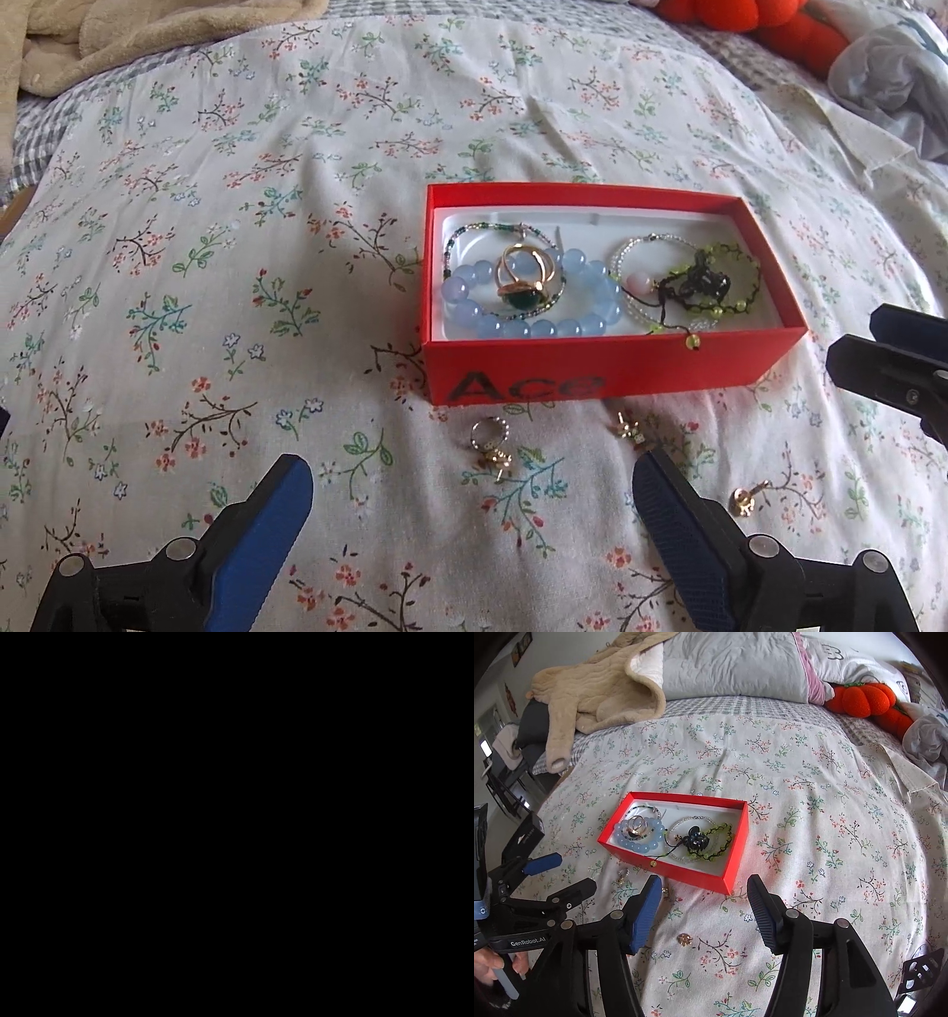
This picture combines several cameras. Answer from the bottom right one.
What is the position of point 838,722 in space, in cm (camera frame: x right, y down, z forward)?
(47.7, -39.5, 43.5)

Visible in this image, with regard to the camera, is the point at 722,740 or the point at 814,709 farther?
the point at 814,709

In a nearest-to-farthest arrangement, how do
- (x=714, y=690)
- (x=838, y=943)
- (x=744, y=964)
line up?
(x=838, y=943) < (x=744, y=964) < (x=714, y=690)

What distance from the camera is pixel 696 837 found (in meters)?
0.192

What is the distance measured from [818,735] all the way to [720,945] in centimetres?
46.1

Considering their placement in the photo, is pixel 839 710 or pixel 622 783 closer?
pixel 622 783

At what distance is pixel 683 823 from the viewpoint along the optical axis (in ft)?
0.749

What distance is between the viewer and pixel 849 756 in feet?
0.965

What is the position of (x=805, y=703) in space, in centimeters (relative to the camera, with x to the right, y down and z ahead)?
(38.0, -49.0, 48.5)

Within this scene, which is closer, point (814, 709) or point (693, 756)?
point (693, 756)

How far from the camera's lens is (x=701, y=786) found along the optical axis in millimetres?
302

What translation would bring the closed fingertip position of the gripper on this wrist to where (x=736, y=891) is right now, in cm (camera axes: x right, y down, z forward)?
(3.4, 3.1, 6.9)

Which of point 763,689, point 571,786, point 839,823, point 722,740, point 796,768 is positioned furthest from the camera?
point 763,689

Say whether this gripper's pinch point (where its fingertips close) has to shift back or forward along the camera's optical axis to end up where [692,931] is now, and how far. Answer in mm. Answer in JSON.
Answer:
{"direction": "forward", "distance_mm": 50}

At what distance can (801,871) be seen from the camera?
19.8cm

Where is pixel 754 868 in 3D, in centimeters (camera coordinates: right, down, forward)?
(5.9, 4.4, 21.2)

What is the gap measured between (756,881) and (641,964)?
17.7cm

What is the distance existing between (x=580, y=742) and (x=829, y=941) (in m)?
0.998

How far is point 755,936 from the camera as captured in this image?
16.5 centimetres

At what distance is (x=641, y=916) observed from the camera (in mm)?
77

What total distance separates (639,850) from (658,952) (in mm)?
122

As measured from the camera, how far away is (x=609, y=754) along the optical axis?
50.5 centimetres

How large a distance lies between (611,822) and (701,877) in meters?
0.157

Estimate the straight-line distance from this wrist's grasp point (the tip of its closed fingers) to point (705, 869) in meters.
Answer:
0.050

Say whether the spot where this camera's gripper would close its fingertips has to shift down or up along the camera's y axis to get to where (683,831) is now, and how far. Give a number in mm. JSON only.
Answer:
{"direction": "up", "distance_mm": 37}

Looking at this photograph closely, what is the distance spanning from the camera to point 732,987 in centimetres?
13.2

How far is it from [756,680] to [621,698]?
601 mm
